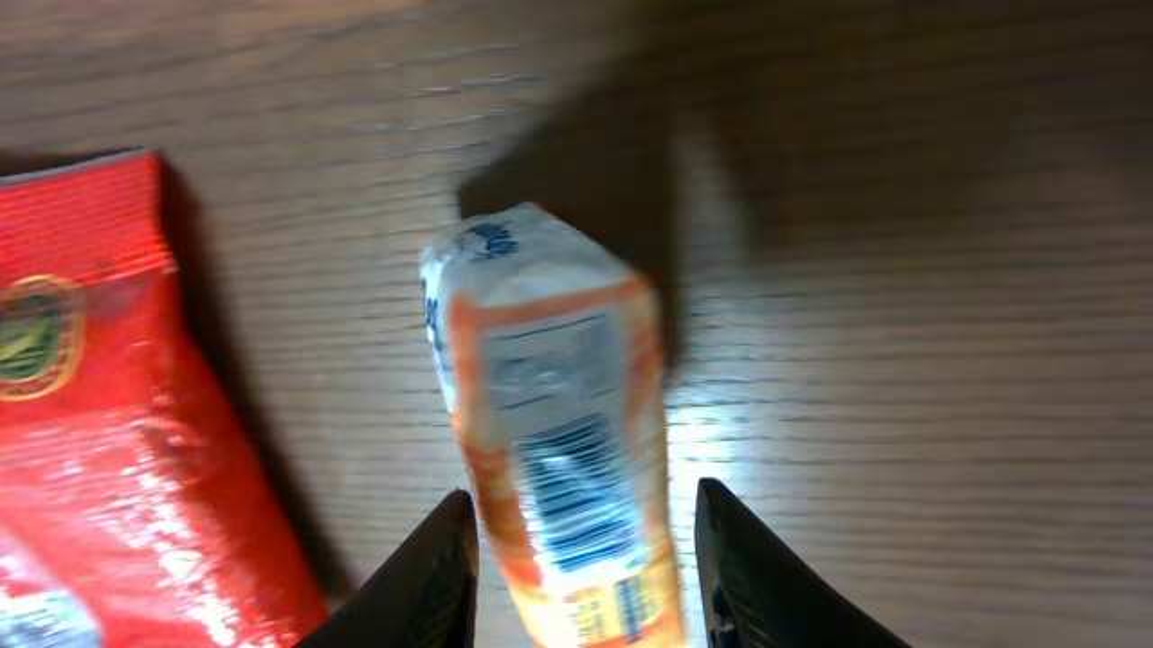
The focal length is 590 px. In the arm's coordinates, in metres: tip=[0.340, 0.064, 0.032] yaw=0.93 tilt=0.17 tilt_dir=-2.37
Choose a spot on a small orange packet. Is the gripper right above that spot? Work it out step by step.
Small orange packet: pixel (550, 414)
Going straight down, the gripper lands at: (569, 535)
Offset right in the image: about -0.003 m
Offset up in the image: about 0.024 m
Image right, in the arm's axes = (cos(yaw), sin(yaw)) = (cos(0.93), sin(0.93)) = (0.598, 0.802)
Image up, in the arm's axes = (-sin(yaw), cos(yaw)) = (-0.802, 0.598)
Move = offset right * image right + offset up * image up = -0.003 * (0.598, 0.802) + 0.024 * (-0.802, 0.598) = (-0.021, 0.012) m
Target = tip + move = (0.340, 0.064) + (-0.021, 0.012) = (0.319, 0.076) m
Length of the move = sqrt((-0.021)^2 + 0.012^2) = 0.024 m
Lined up (within 0.02 m)? 0.024 >= 0.02, so no
